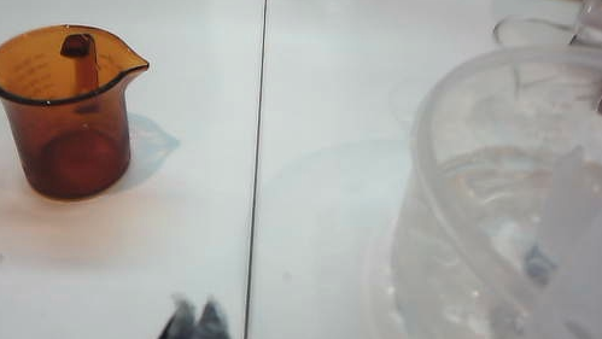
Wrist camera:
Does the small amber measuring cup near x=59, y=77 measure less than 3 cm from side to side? No
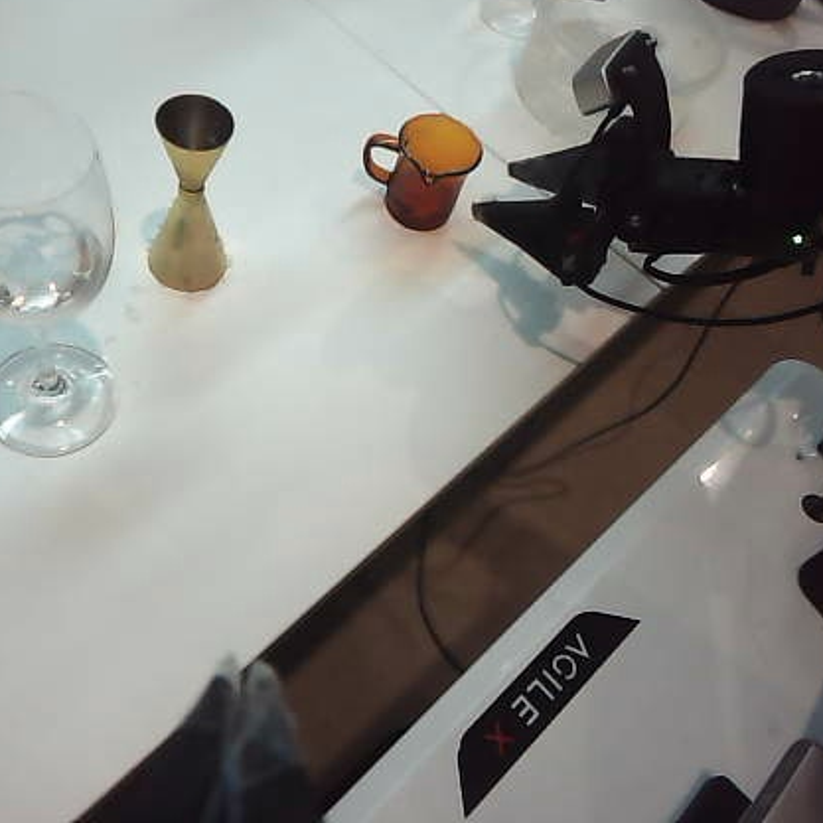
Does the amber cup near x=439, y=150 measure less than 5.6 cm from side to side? No
